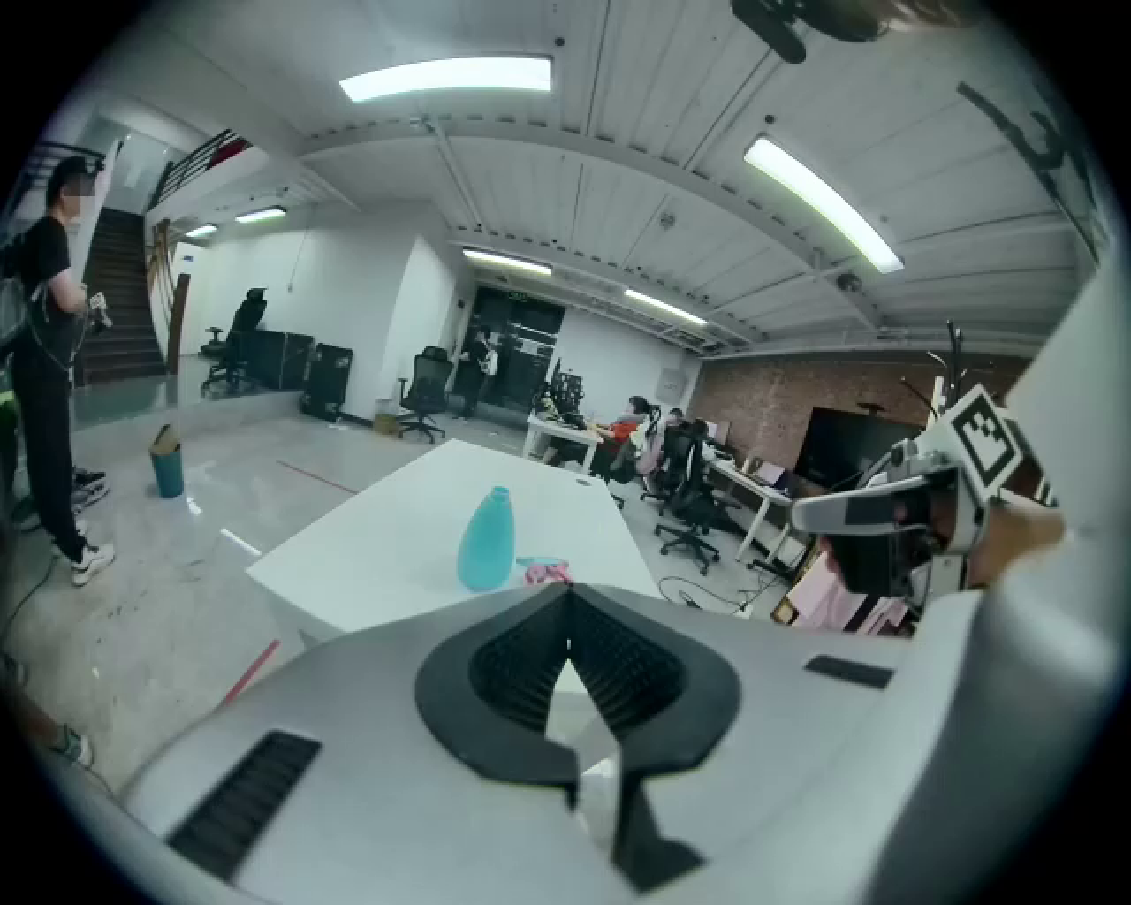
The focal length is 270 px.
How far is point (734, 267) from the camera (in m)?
2.24
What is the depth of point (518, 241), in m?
3.04
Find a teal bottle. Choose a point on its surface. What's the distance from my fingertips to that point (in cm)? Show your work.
Where the fingertips would meet: at (582, 576), depth: about 11.0 cm
Teal bottle: at (485, 566), depth: about 33.1 cm
Forward = object depth - fingertip depth = 33.1 - 11.0 = 22.1 cm
Right of the fingertips: about -11.2 cm
Down from the fingertips: about 9.7 cm
Straight-line distance = sqrt(forward^2 + right^2 + down^2) = sqrt(22.1^2 + (-11.2)^2 + 9.7^2) = 26.6 cm
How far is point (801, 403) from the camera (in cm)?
257.2
